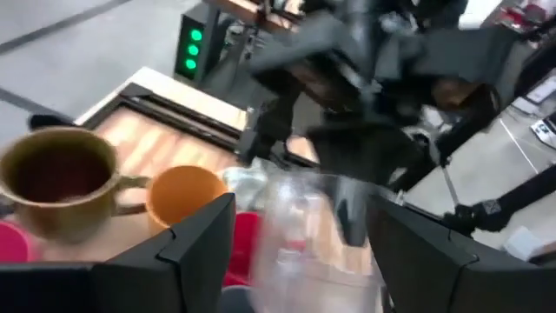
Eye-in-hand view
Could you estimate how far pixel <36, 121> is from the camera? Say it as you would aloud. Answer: fifty centimetres
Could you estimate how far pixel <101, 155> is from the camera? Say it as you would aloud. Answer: thirty-one centimetres
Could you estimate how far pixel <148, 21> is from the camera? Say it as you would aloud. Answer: two hundred fifty-five centimetres
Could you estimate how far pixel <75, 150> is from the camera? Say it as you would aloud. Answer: thirty centimetres
